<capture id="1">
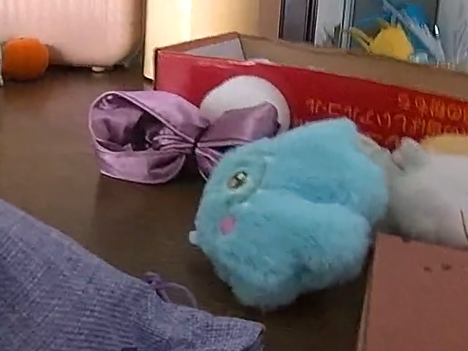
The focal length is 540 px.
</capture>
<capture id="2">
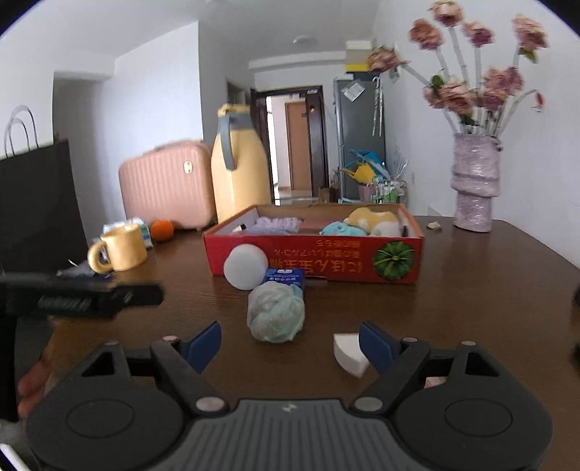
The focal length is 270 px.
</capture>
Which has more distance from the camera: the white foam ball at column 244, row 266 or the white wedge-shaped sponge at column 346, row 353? the white foam ball
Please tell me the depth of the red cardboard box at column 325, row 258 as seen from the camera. roughly 374 mm
